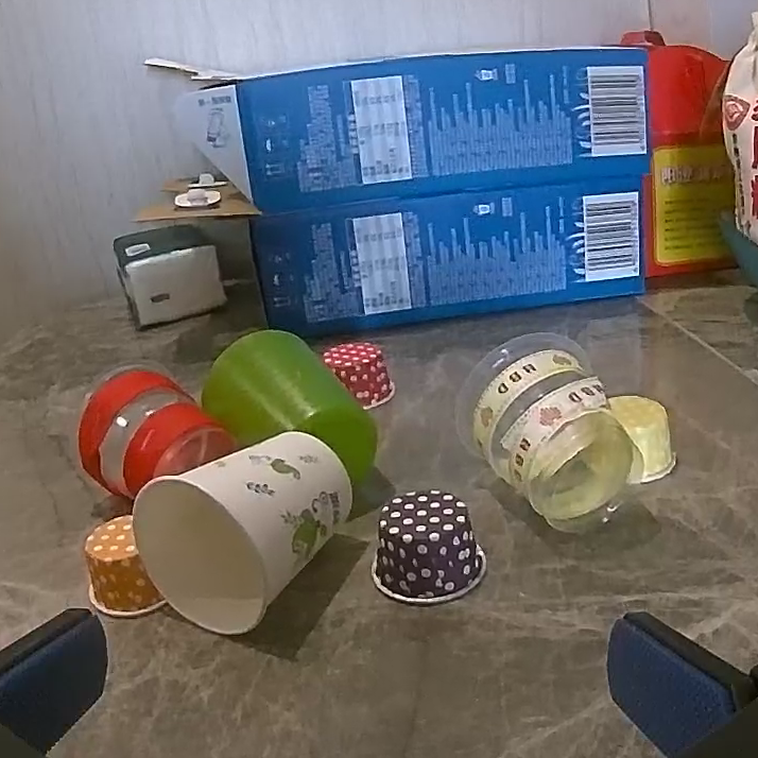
Input: Actual length of the white paper cup at <223, 534>, please. Report lengths in centimetres. A rough figure will do.
Output: 9 cm
Input: Is the white paper cup at <223, 534> more than 10 cm in width? Write 1 for yes and 0 for no.
Output: 0
Input: Please determine how far apart the white paper cup at <223, 534> and the green plastic cup at <271, 385> are. Report lengths in centimetres. A rough figure will do.
Output: 11 cm
Input: Depth reading at the green plastic cup at <271, 385>, in centimetres? A rough figure will do.
Output: 39 cm
